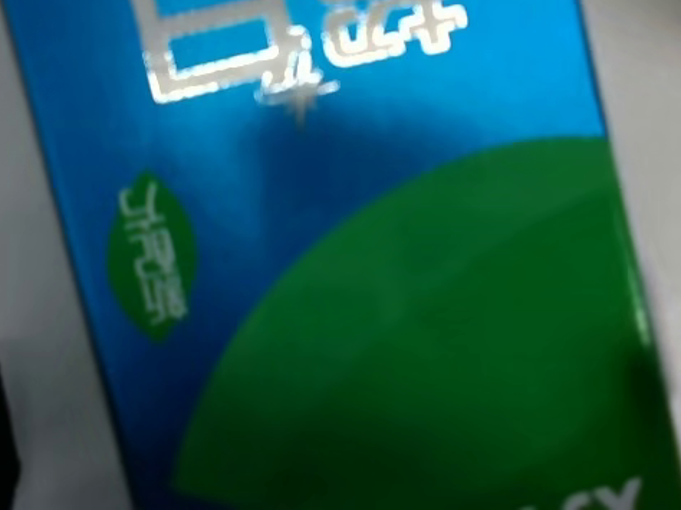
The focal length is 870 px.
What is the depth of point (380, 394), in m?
0.086
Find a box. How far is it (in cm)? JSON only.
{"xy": [298, 35], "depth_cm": 8.4}
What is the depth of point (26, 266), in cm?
12.2
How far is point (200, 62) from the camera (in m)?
0.084
